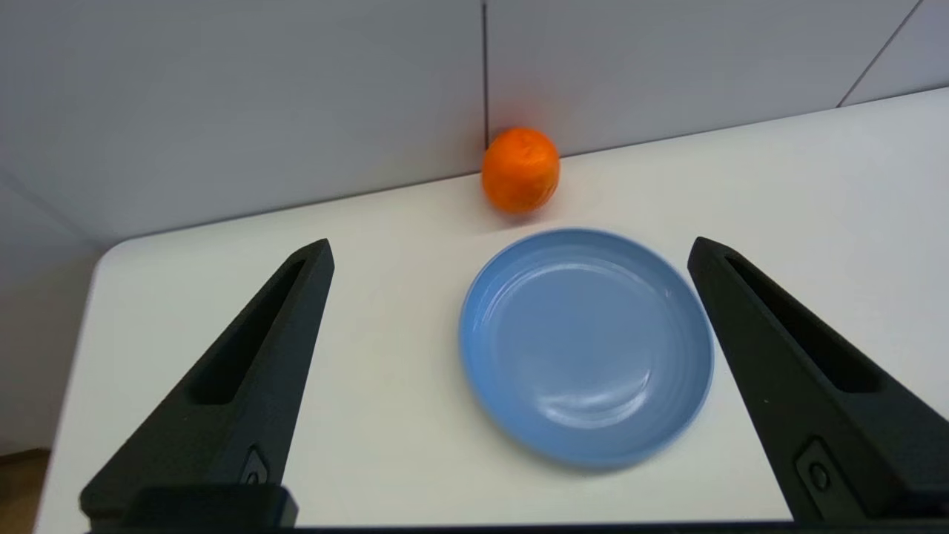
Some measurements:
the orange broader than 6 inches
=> No.
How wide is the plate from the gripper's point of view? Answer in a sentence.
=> I'd say 7.9 inches.
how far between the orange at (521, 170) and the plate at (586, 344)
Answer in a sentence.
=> I'd say 6.3 inches.
